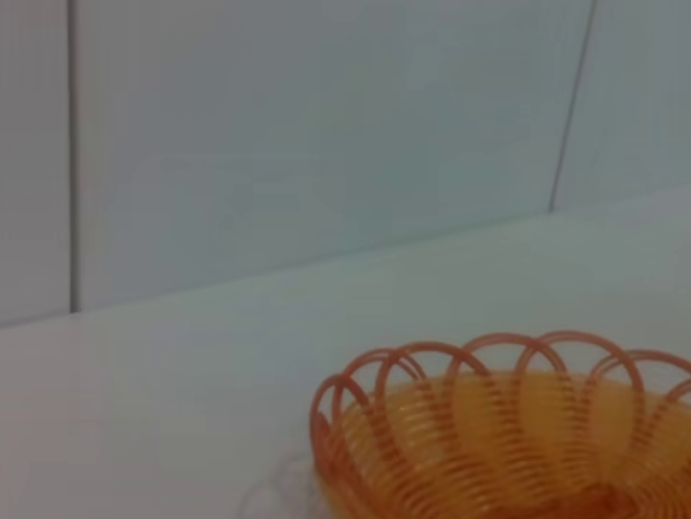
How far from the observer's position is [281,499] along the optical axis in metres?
0.319

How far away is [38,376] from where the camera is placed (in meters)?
0.380

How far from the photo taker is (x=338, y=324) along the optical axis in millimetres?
461

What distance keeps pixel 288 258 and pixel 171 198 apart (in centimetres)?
9.5

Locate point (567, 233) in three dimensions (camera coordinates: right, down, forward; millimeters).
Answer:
(162, -19, 647)

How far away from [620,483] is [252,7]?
0.278 m

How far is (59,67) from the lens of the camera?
38.5 centimetres

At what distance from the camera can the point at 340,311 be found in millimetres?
477

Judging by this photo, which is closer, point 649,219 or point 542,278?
point 542,278

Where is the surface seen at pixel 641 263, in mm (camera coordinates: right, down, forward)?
(200, 3, 602)

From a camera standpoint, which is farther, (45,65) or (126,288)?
(126,288)

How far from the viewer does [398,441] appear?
0.324m

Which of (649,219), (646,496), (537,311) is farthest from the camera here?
(649,219)

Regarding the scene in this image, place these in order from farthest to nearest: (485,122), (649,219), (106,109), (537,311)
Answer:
(649,219) > (485,122) > (537,311) > (106,109)

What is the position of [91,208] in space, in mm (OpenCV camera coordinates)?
(-121, -24, 420)

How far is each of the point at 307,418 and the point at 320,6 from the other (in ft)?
0.728

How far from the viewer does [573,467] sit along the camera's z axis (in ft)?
1.113

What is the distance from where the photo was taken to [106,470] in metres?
0.325

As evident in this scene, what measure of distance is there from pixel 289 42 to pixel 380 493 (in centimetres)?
25.3

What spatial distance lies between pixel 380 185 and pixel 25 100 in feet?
0.768

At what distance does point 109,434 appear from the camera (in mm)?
347

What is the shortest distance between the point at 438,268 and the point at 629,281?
0.123 metres
